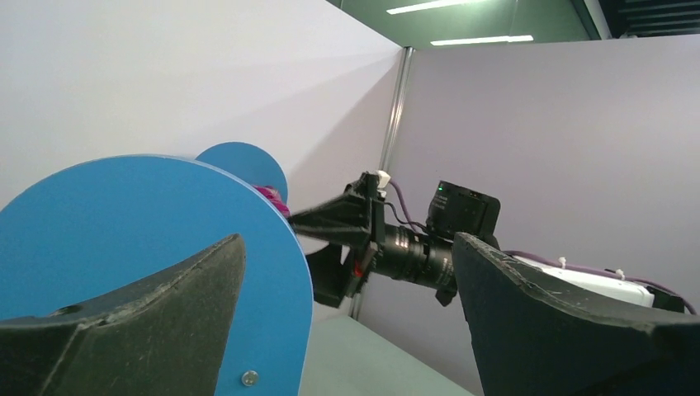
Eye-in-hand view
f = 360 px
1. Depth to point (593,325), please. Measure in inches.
Close to 2.5 inches.
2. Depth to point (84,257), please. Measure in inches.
Close to 8.0 inches.
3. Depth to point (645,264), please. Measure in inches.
Close to 29.3 inches.
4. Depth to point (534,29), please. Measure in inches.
Close to 136.4 inches.
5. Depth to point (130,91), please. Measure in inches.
Close to 25.7 inches.
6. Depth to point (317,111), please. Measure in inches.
Close to 38.3 inches.
